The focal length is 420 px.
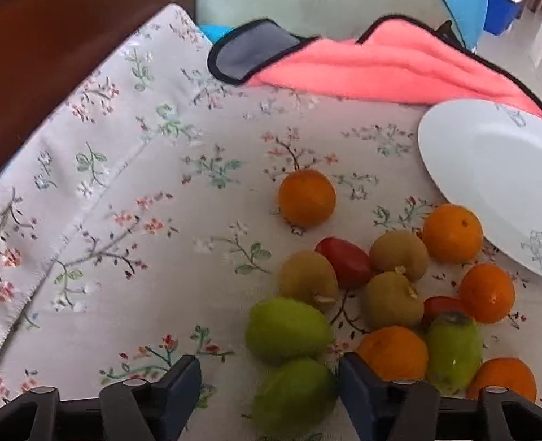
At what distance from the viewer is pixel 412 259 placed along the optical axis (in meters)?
0.197

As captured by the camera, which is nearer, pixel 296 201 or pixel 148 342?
pixel 148 342

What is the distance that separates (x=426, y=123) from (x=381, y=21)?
0.446 ft

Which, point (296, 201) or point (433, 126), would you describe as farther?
point (433, 126)

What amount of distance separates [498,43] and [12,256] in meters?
1.806

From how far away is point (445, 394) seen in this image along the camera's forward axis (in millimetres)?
159

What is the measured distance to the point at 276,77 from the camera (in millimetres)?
325

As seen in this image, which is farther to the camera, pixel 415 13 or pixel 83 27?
pixel 415 13

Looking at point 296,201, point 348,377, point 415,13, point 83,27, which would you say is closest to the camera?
point 348,377

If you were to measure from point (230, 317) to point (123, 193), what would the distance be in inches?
4.18

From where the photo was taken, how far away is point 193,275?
20.4 centimetres

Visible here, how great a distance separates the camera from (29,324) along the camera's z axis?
0.178 metres

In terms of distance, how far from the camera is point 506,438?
6.4 centimetres

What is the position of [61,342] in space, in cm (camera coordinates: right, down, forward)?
(-9.9, 5.5, 17.4)

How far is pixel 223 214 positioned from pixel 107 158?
0.299ft

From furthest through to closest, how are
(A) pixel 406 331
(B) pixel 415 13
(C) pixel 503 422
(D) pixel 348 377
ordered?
1. (B) pixel 415 13
2. (A) pixel 406 331
3. (D) pixel 348 377
4. (C) pixel 503 422

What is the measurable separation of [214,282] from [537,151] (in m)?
0.293

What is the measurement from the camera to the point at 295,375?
146mm

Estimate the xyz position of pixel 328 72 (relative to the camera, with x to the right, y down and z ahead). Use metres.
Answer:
(0.046, -0.121, 0.326)

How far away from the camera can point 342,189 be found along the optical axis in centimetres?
25.2

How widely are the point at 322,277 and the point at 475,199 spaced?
0.132 m

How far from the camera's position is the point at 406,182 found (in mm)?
265

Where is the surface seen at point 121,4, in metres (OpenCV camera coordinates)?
(-0.116, -0.172, 0.286)
